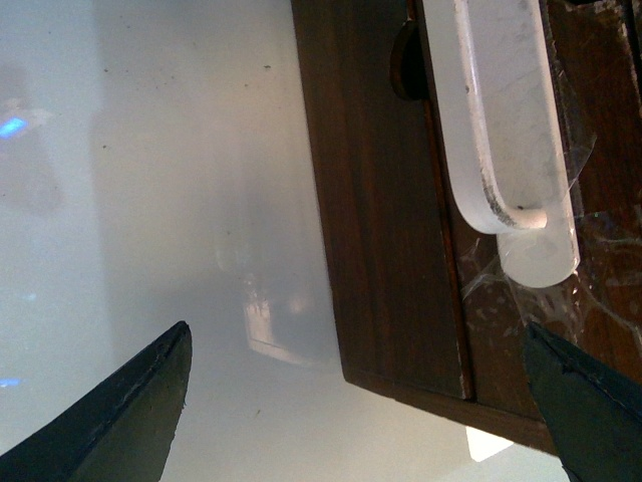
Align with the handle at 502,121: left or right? It's right for the handle at 502,121.
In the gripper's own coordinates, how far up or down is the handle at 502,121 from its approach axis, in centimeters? You'd move 3.7 centimeters up.
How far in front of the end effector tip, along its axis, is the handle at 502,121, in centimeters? 7.0 centimeters in the pointing direction.
